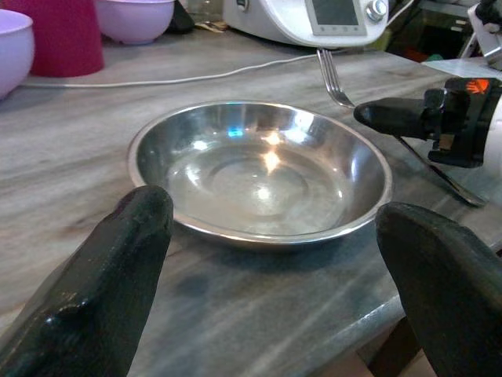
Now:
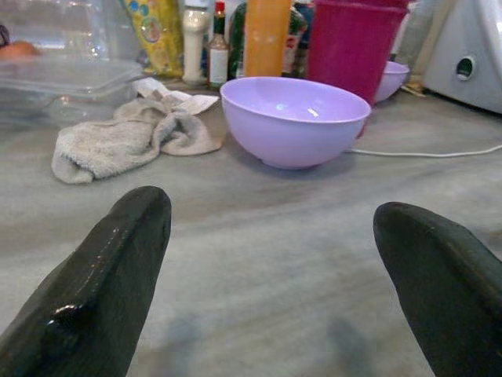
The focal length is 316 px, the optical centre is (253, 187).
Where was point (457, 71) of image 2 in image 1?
[237, 2]
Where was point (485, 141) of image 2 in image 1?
[239, 66]
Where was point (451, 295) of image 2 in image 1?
on the gripper
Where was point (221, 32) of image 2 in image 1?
out of view
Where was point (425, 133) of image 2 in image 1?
[180, 64]
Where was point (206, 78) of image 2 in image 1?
out of view
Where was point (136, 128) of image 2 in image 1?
out of view
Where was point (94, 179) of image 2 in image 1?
out of view
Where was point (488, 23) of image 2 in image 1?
out of view
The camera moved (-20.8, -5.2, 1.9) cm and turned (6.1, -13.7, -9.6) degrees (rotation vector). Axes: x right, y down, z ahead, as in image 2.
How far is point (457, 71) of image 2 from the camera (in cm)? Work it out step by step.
Match in image 1: (237, 2)
Lens distortion: small
With the camera's turn undone = (237, 2) rotated by (-6.1, 13.7, 9.6) degrees = (340, 47)
Shift in x = 340 - 457 = -117 px
Pixels from centre = 340 - 253 = 87 px
Depth = (focal length * move right - pixels from centre * move ahead) / shift = (316 * (-20.8) - 87 * 1.9) / (-117) = (-6572.8 - 165.3) / (-117) = -6738.1 / (-117) = 57.6 cm
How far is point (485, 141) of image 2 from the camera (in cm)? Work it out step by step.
Match in image 1: (239, 66)
Lens distortion: small
With the camera's turn undone = (239, 66) rotated by (-6.1, 13.7, 9.6) degrees = (332, 106)
Shift in x = 332 - 485 = -153 px
Pixels from centre = 332 - 253 = 79 px
Depth = (focal length * move right - pixels from centre * move ahead) / shift = (316 * (-20.8) - 79 * 1.9) / (-153) = (-6572.8 - 150.1) / (-153) = -6722.9 / (-153) = 43.9 cm
